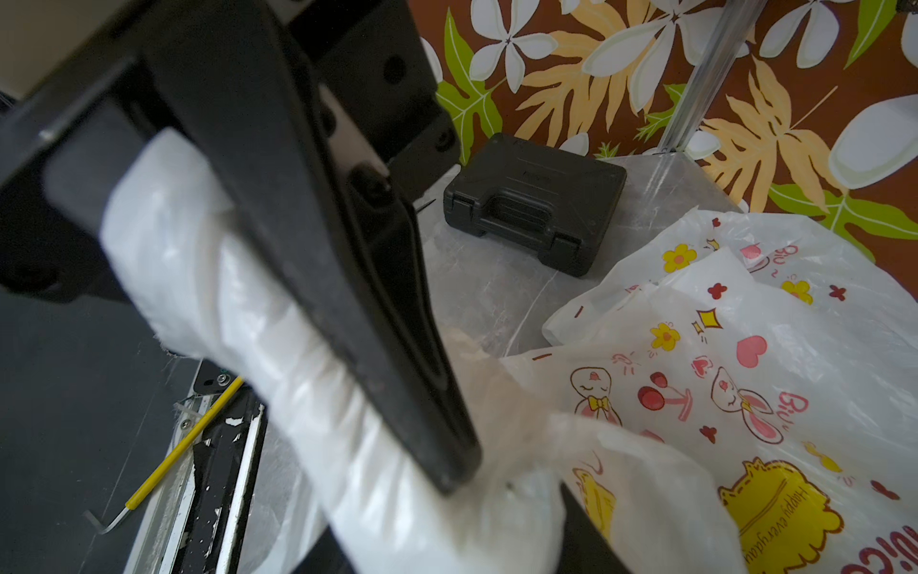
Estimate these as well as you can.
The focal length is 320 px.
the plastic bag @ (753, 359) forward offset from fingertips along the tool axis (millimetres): 183
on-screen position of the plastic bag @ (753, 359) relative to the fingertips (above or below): above
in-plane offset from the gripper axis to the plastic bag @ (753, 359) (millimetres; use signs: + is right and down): +279, +106
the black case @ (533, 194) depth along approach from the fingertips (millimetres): 407
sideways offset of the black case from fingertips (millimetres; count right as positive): +106
